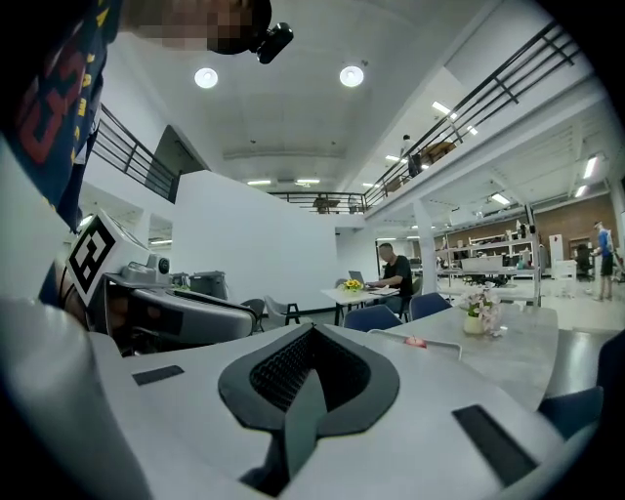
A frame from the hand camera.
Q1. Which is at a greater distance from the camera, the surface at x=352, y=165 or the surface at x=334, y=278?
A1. the surface at x=352, y=165

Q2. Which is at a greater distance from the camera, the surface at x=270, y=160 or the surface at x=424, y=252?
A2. the surface at x=270, y=160

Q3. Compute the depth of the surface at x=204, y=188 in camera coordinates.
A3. 2.76 metres

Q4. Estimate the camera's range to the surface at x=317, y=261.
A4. 3.17 metres

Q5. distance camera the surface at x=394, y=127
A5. 2.92 metres

